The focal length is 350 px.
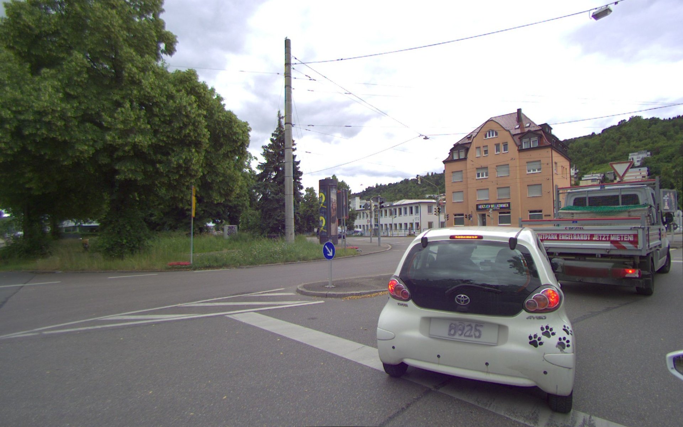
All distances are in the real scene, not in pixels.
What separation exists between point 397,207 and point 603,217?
7060 cm

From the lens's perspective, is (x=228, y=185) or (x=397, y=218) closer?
(x=228, y=185)

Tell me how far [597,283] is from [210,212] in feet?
111

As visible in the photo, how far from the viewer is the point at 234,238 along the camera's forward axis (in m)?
29.2

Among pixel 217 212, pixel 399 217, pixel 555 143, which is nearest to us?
pixel 217 212

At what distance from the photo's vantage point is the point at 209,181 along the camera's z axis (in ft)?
61.7

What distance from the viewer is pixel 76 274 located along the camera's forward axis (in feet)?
40.6

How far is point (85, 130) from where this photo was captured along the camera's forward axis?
14.3 metres

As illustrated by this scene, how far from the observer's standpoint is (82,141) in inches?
547

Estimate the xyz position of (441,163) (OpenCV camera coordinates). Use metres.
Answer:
(16.16, -8.40, 57.75)

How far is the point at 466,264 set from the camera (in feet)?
13.0

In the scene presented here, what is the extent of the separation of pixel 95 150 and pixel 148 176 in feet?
13.0

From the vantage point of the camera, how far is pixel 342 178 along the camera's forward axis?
77.9 m

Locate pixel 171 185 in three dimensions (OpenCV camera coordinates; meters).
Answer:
(-8.07, -1.35, 16.33)

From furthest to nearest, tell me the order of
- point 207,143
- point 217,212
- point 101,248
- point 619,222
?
point 217,212 > point 207,143 > point 101,248 > point 619,222

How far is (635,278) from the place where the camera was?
6.36 meters

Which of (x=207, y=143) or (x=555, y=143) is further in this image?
(x=555, y=143)

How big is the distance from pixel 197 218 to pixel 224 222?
3.81 m

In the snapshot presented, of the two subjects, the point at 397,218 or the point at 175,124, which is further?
the point at 397,218

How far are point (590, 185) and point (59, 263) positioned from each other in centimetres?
1991

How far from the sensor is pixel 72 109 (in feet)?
45.8

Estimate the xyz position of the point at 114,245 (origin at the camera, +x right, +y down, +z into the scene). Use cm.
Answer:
(-1047, 128, 1593)

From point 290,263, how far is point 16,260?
15.6 metres
